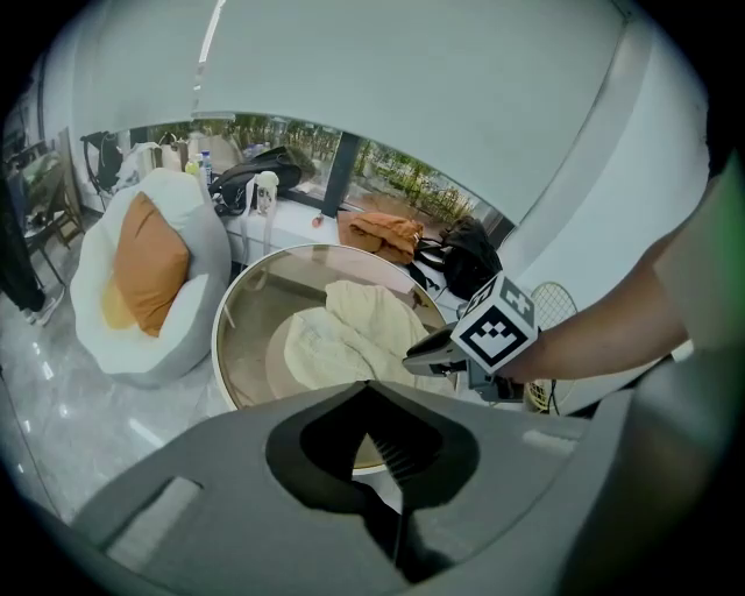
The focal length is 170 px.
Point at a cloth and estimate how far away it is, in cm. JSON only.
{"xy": [389, 236], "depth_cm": 70.5}
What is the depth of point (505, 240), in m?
0.816
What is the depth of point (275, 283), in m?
0.440
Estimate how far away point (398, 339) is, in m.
0.382
